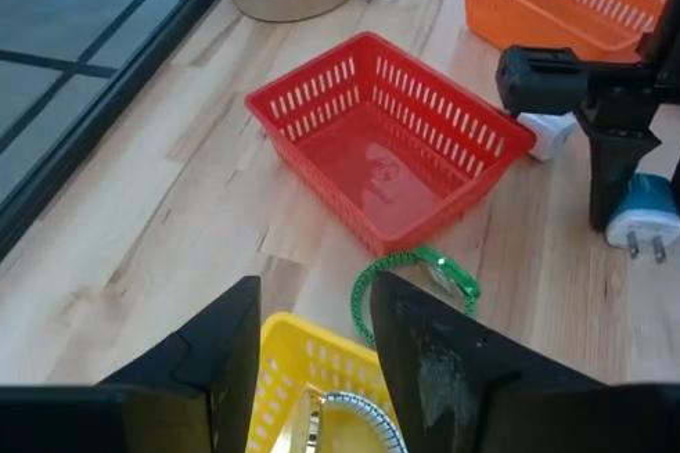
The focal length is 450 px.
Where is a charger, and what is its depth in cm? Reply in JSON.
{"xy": [644, 222], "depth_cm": 24.1}
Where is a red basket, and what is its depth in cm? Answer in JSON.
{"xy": [398, 146], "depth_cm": 33.5}
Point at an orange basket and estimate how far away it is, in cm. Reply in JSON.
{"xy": [583, 6], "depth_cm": 38.3}
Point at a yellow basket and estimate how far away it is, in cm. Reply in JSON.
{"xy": [309, 359], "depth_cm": 22.2}
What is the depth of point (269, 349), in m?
0.212
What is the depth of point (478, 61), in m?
0.376
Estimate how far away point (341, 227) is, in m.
0.305
